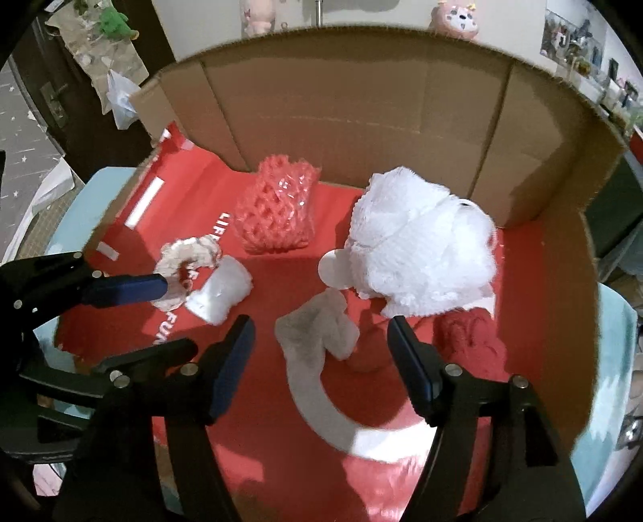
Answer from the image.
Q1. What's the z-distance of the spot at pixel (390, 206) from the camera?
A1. 12.1 cm.

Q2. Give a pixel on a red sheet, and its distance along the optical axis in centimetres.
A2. (261, 402), 13.6 cm

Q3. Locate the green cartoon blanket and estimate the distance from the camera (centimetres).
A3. I don't see any green cartoon blanket in this image.

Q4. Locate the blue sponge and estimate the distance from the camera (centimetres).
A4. No blue sponge in view, so I can't say.

